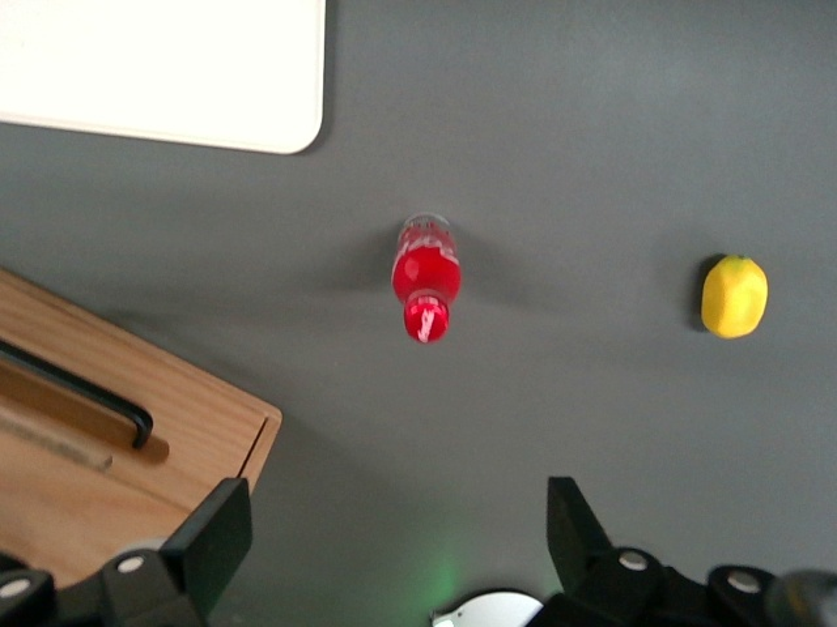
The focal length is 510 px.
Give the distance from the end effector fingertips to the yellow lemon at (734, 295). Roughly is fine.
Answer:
0.42 m
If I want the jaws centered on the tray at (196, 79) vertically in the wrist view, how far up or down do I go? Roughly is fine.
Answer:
0.21 m up
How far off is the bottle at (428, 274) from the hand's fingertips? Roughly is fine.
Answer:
0.21 m
